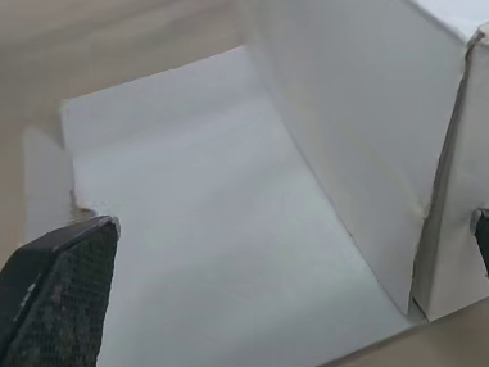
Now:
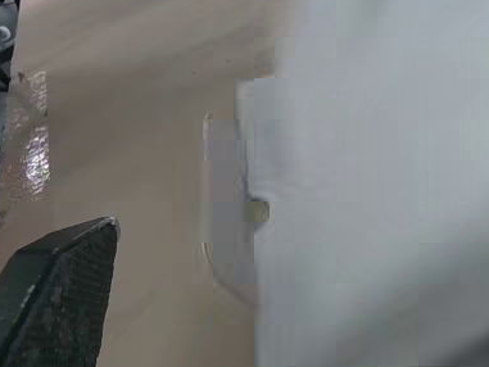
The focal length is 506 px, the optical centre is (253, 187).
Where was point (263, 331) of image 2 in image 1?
hidden
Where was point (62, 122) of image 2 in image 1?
out of view
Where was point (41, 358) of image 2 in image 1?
on the gripper
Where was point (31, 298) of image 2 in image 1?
on the gripper
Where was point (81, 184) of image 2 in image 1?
out of view
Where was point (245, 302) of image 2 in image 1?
hidden
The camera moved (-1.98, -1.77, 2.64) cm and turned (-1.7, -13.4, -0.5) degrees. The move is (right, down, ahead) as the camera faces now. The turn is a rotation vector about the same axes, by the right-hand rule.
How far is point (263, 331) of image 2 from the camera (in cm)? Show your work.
Same point in image 1: hidden, so can't triangulate
Estimated depth ≈ 12.8 cm
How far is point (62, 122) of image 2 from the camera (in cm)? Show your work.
Same point in image 1: out of view, so can't triangulate
Estimated depth ≈ 24.1 cm
